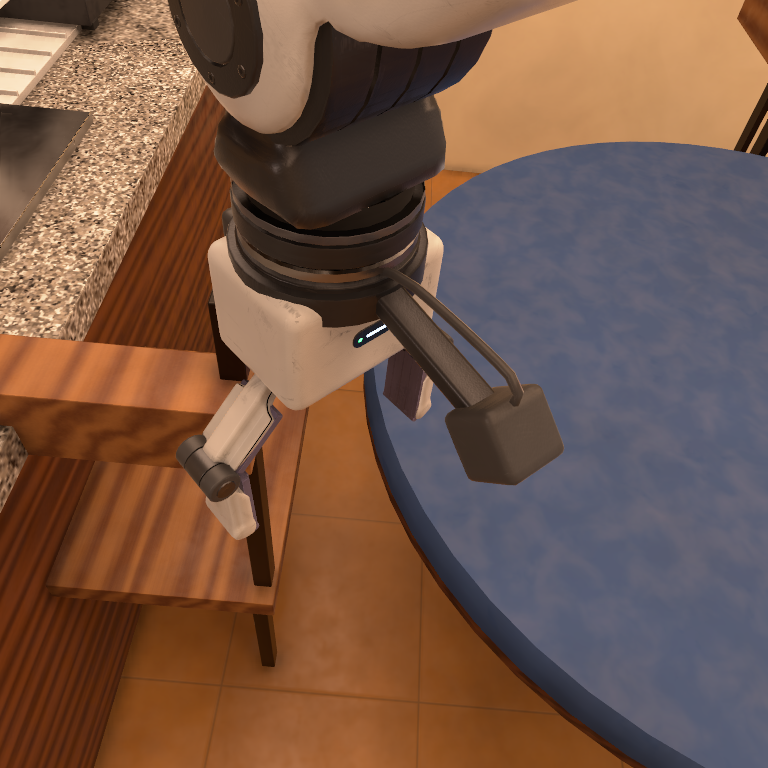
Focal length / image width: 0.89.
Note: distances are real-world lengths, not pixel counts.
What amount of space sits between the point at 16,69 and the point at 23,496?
674 millimetres

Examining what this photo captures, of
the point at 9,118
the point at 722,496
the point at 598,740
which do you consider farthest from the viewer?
the point at 9,118

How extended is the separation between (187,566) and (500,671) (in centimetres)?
75.0

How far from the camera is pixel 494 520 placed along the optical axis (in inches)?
31.78

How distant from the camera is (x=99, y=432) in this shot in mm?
670

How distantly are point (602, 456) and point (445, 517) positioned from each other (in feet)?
0.754

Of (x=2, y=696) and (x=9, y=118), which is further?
(x=9, y=118)

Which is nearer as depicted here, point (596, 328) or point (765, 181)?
point (596, 328)

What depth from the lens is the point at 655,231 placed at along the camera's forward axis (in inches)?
47.49

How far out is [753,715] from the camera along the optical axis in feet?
2.248

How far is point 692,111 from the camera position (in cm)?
242.4

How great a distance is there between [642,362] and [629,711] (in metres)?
0.493

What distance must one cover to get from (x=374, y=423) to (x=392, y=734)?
2.520 ft

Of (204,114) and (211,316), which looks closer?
(211,316)

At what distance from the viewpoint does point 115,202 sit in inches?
35.95

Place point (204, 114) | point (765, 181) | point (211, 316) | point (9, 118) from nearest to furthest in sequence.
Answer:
point (211, 316)
point (9, 118)
point (765, 181)
point (204, 114)

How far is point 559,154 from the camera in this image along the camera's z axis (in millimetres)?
1350

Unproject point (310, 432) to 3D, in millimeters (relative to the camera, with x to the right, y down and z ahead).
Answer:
(-193, 127, 1801)

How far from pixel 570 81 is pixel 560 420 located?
1866 mm

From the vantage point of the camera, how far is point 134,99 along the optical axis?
108.8 cm

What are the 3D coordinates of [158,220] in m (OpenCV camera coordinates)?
(-0.441, -0.320, 1.343)

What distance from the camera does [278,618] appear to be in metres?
1.476

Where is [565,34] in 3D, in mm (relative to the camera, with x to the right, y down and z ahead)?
(596, -1147, 2254)
